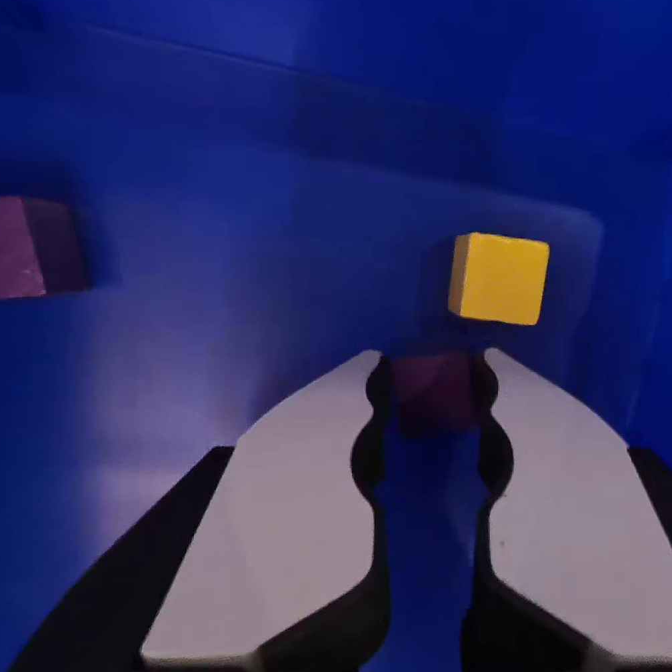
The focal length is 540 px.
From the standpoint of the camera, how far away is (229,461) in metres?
0.094

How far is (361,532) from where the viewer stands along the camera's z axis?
0.076 metres

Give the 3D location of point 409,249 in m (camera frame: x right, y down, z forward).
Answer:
(0.021, -0.023, 0.148)

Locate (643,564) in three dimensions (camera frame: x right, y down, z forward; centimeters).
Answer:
(4.2, 3.1, 6.3)

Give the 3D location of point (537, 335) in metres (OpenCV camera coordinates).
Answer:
(0.060, 0.000, 0.149)

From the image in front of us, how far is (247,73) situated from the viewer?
5.65 inches

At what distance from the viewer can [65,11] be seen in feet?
0.457

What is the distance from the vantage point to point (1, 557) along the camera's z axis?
163mm

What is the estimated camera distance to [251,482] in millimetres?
89

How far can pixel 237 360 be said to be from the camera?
0.503ft

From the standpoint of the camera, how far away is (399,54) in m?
0.123

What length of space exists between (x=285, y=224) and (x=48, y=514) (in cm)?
10.3

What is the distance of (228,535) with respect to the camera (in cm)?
7.9
